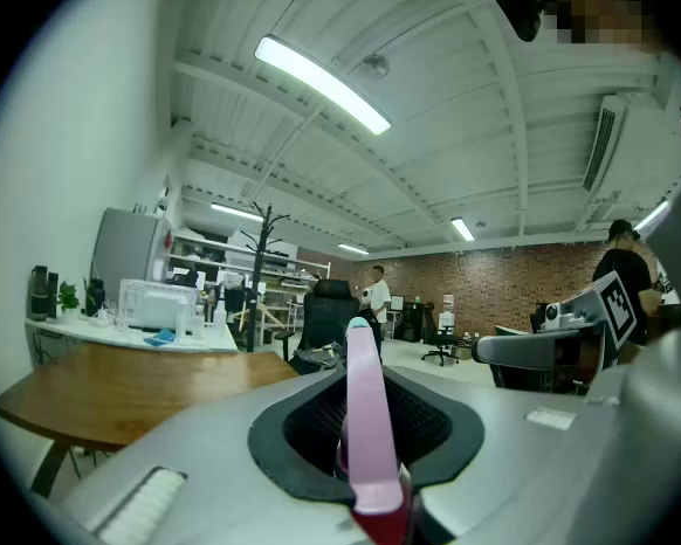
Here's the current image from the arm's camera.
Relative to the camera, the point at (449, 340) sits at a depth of 2.6 m.
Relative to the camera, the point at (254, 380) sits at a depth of 0.6 m.
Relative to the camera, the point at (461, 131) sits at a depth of 1.3 m.
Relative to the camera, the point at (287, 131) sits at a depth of 1.7 m.
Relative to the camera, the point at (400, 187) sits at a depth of 2.3 m.
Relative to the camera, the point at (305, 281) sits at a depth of 4.6 m.
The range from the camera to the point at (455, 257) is 3.8 m.
